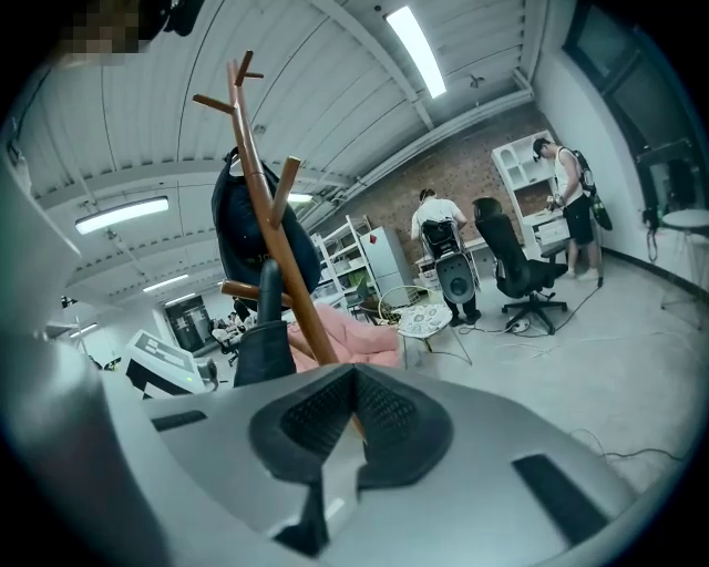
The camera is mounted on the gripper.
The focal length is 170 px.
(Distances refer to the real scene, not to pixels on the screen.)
The Euclidean distance from the spot at pixel column 266, row 179 to the spot at pixel column 298, row 154 measures 2.4 m.
The Euclidean distance from the rack located at column 267, row 210 to the spot at pixel column 399, row 249 measures 2.9 m.
The Euclidean distance from the spot at pixel column 304, row 204 to the spot at pixel column 432, row 156 measures 2.5 m.
The Euclidean distance from the spot at pixel column 378, row 140 to the spot at pixel column 356, row 253 measures 2.1 m.
The distance between the camera and the spot at pixel column 298, row 154 comes out to 1.9 m.
